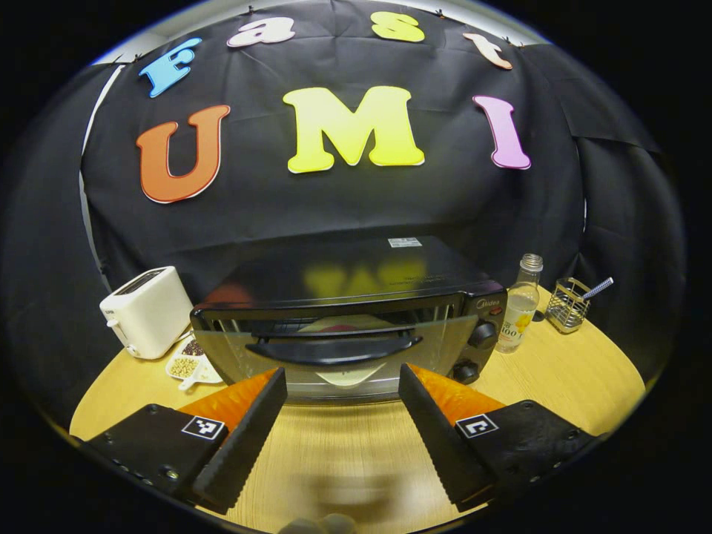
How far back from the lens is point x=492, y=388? 26.3 cm
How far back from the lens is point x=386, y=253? 31.1 cm
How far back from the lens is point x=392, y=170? 52.0 cm
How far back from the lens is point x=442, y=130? 49.6 cm
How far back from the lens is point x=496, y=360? 31.6 cm
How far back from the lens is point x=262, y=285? 24.2 cm
